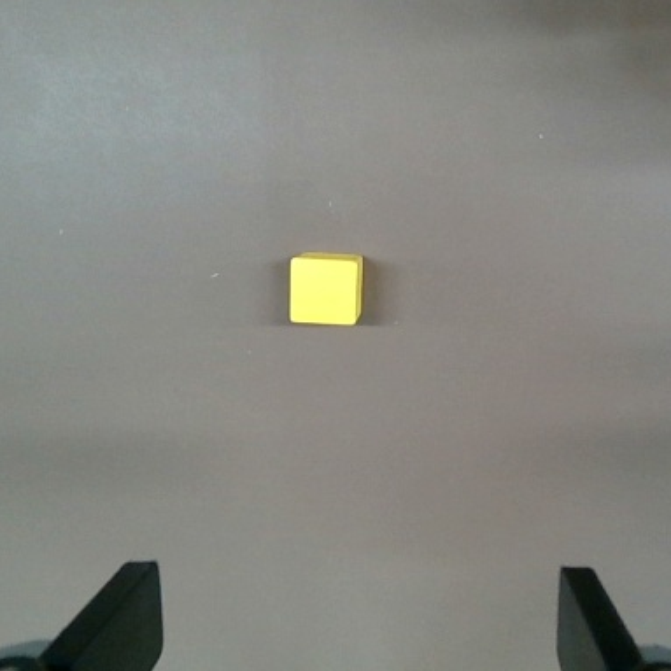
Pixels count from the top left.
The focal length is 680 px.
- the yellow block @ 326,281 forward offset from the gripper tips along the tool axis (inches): 14
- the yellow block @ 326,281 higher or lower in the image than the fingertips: higher
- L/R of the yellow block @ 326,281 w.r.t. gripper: left
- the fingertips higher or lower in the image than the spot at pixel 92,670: higher
